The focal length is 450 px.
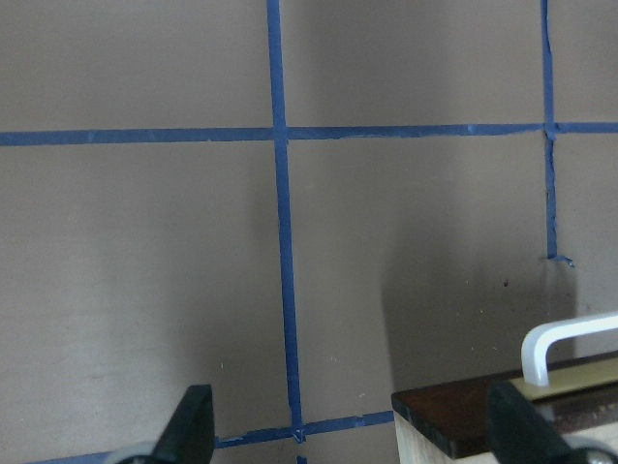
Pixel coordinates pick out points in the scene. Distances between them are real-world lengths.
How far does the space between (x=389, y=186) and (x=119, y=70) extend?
0.23m

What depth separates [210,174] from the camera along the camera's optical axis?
1.129 feet

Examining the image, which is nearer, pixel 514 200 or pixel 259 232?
pixel 259 232

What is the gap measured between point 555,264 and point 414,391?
209mm

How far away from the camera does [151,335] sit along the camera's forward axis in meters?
0.34

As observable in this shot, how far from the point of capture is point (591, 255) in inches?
16.10

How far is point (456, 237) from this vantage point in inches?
15.08

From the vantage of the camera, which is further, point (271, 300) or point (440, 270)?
point (440, 270)

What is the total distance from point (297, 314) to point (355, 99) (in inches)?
7.11

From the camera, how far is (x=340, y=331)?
0.37 m

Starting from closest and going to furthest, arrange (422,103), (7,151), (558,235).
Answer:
(7,151), (422,103), (558,235)

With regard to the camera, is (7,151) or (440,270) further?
(440,270)

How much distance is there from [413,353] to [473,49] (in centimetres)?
26.4

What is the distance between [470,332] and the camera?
388 millimetres

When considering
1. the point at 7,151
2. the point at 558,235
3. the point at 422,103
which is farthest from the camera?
the point at 558,235

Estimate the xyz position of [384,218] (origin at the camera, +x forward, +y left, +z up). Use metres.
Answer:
(0.371, -0.062, 0.011)

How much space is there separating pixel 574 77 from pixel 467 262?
0.645ft

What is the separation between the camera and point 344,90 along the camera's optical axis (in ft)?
1.19

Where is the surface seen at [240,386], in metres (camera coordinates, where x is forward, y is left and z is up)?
(0.351, 0.053, -0.121)

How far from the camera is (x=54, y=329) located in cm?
32.5

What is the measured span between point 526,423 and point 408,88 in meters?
0.31

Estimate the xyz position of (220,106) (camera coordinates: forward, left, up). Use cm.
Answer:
(34.5, 6.8, 9.7)

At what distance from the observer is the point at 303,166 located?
358mm
